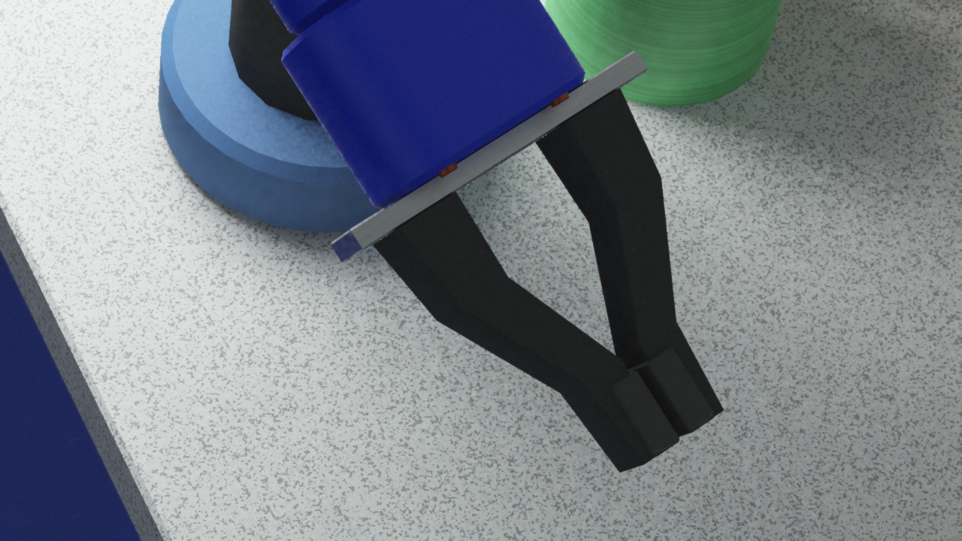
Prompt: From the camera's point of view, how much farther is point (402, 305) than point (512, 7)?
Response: 12.4 inches

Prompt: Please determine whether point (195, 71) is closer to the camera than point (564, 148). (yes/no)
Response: No

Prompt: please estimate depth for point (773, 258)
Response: 45.2 inches

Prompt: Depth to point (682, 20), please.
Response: 45.0 inches

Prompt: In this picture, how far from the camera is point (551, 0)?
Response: 46.7 inches

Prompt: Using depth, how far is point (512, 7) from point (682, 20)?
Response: 13.6 inches

